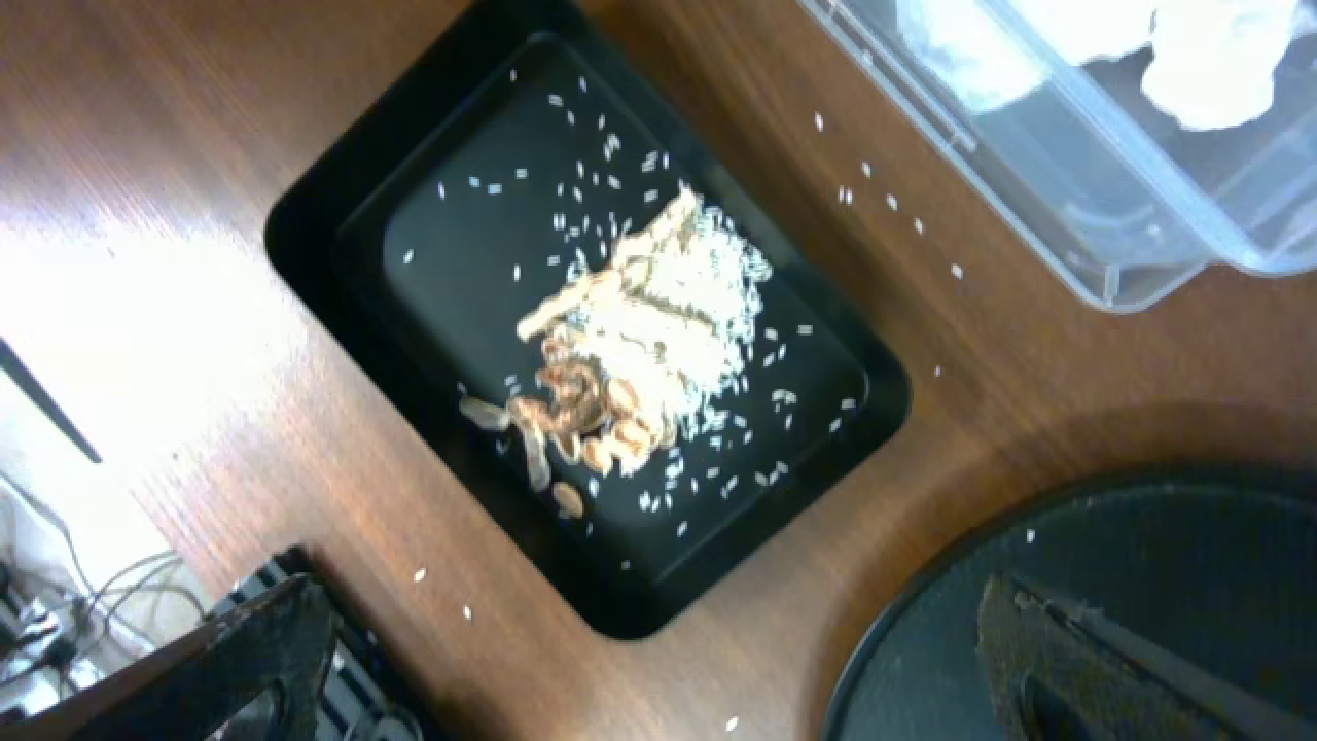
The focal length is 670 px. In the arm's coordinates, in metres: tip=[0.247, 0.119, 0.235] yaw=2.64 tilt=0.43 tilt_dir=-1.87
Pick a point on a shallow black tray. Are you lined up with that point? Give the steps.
Shallow black tray: pixel (396, 256)
Where the gripper would land: (700, 421)
Gap right in the image ≈ -0.160 m
Gap up in the image ≈ 0.083 m
Image right, in the arm's axes = (cos(yaw), sin(yaw)) = (cos(2.64), sin(2.64)) = (-0.877, 0.481)
Image up, in the arm's axes = (-sin(yaw), cos(yaw)) = (-0.481, -0.877)
Move = gap right × image right + gap up × image up = -0.160 × (-0.877, 0.481) + 0.083 × (-0.481, -0.877) = (0.100, -0.150) m
Goal = tip + move = (0.247, 0.119) + (0.100, -0.150) = (0.347, -0.031) m
Distance to move = √(0.100² + (-0.150)²) = 0.180 m
Lined up (within 0.02 m)? 0.180 ≥ 0.02, so no
